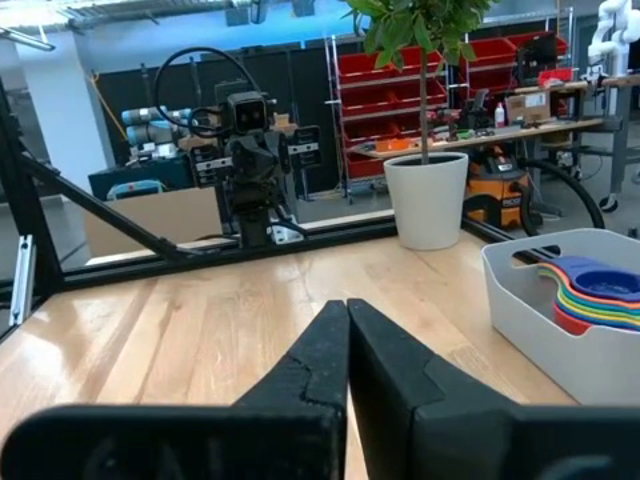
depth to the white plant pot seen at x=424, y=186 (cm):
64
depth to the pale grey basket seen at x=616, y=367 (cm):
29
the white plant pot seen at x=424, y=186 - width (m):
0.11
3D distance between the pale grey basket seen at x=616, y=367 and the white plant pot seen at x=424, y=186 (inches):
15
